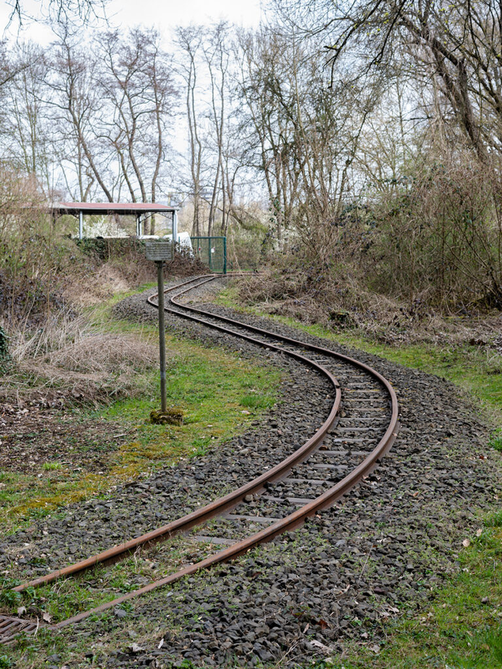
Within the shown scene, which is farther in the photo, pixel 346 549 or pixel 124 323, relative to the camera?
pixel 124 323

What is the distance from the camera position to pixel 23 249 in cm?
1212

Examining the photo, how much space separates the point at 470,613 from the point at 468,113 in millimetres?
15315

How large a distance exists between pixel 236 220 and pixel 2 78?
17.0m

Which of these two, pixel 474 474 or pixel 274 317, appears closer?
pixel 474 474

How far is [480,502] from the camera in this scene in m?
5.53

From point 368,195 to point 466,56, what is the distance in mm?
4301

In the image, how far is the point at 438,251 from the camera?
15266mm

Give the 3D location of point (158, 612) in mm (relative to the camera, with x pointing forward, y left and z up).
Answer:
(3830, 587, -1764)

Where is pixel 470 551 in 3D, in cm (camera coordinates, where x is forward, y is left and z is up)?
(463, -169, -166)

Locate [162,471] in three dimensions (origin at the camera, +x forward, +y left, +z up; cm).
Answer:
(639, 94, -145)

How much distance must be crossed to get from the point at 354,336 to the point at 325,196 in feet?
19.5

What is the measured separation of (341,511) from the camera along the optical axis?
5402mm

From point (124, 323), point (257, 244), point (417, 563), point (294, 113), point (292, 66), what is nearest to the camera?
point (417, 563)

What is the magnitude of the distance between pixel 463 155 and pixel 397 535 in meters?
12.5

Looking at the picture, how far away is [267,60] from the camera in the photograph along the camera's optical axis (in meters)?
27.1

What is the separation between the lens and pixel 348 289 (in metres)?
17.2

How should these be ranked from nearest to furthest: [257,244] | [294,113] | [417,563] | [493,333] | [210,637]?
1. [210,637]
2. [417,563]
3. [493,333]
4. [294,113]
5. [257,244]

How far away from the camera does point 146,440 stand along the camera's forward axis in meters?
7.43

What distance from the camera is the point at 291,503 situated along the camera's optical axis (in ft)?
18.4

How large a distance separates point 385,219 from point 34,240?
29.5ft

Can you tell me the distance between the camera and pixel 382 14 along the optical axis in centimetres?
1084

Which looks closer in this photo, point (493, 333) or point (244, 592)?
point (244, 592)
